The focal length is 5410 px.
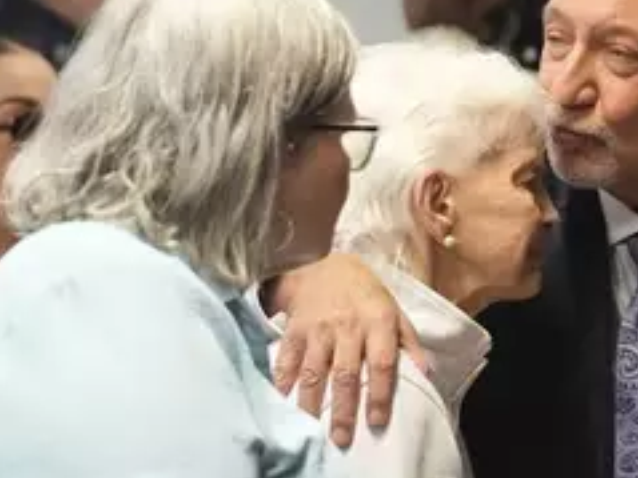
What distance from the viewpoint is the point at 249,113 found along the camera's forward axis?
4.08 meters

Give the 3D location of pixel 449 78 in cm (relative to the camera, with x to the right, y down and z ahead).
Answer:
(14, -17, 564)

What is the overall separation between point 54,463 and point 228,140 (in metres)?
0.41

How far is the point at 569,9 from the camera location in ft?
18.3

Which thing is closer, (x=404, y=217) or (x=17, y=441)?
(x=17, y=441)

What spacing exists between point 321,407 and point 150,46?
99cm

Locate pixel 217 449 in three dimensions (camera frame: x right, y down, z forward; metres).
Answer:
(-0.07, 0.15, 3.78)

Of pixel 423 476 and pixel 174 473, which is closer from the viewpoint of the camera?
pixel 174 473

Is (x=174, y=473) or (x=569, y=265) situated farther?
(x=569, y=265)

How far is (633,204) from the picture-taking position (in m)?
5.67

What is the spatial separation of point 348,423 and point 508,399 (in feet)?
2.62

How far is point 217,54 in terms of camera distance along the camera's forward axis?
407cm

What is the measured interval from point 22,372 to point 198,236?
301 mm

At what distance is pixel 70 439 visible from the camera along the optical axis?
12.2 feet

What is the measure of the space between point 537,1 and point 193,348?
4712mm

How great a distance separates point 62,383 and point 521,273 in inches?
72.4

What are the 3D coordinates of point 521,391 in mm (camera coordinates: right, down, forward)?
(215, 161, 5727)

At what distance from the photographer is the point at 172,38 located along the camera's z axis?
160 inches

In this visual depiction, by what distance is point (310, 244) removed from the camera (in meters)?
4.35

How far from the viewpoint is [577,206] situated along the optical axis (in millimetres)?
5776

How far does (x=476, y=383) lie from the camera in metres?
5.78
